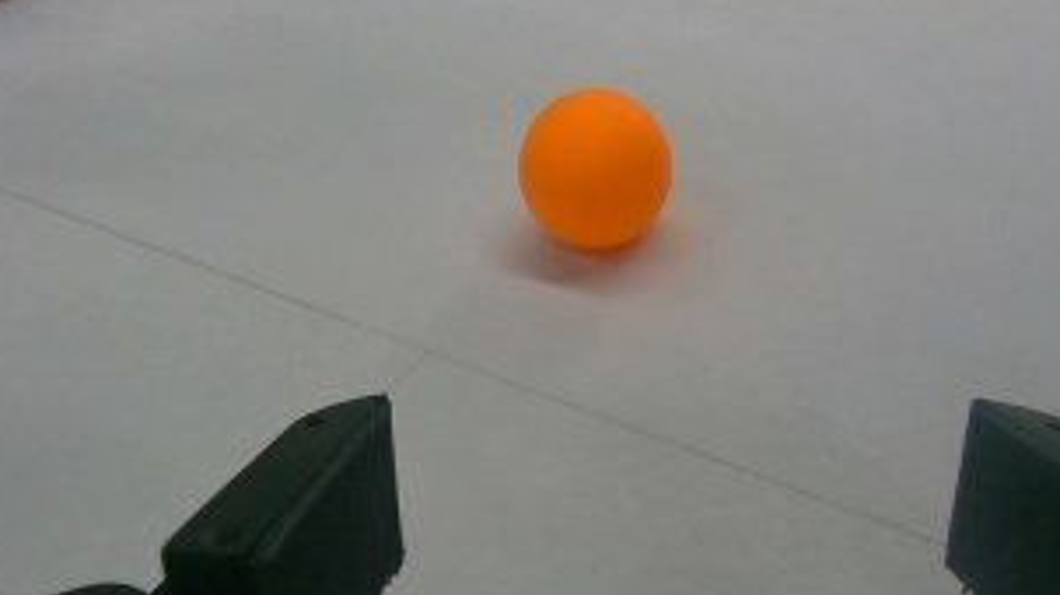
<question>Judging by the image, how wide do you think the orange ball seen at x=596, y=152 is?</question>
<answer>3.8cm</answer>
